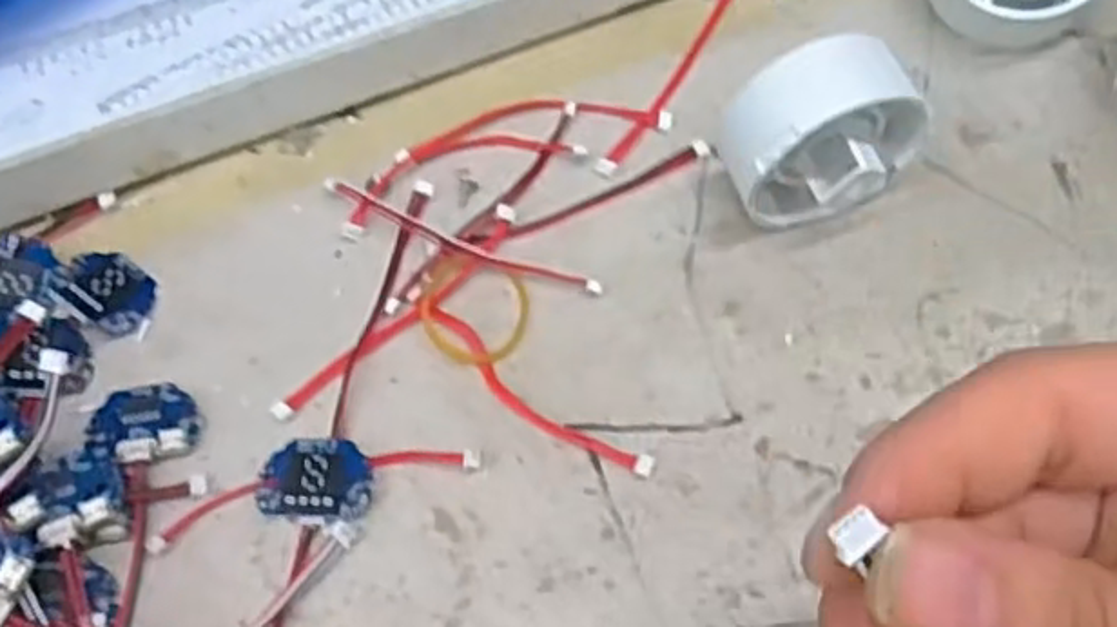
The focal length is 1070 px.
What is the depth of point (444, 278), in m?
0.298
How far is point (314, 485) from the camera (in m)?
0.272
